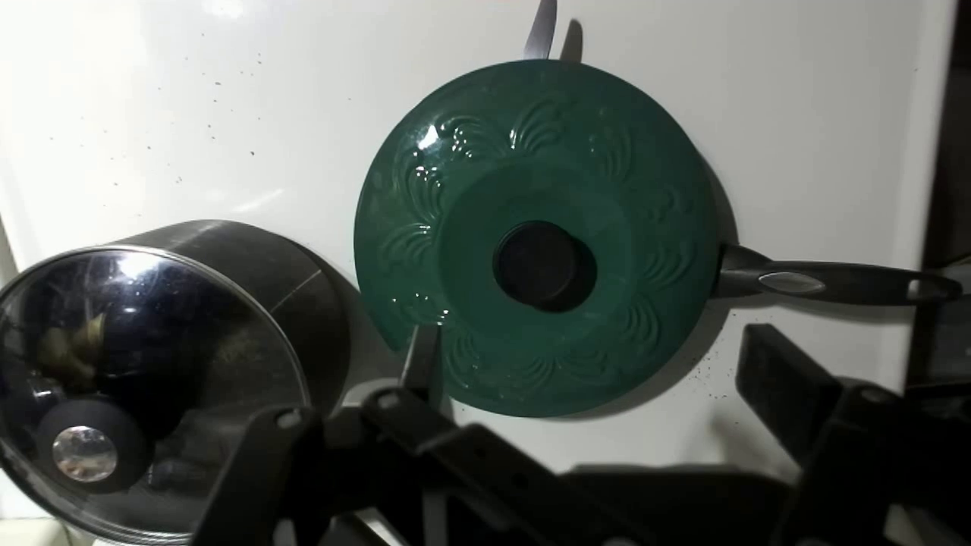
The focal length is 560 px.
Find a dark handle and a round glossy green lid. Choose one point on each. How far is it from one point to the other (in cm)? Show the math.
Dark handle: pixel (824, 281), depth: about 34.9 cm
Round glossy green lid: pixel (537, 145), depth: about 33.6 cm
Gap in the image plane: about 19.9 cm
Depth gap = 34.9 - 33.6 = 1.3 cm
Distance = sqrt(gap in the image plane^2 + depth gap^2) = sqrt(19.9^2 + 1.3^2) = 19.9 cm
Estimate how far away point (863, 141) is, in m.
0.382
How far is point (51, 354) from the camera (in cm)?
30.4
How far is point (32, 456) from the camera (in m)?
0.316
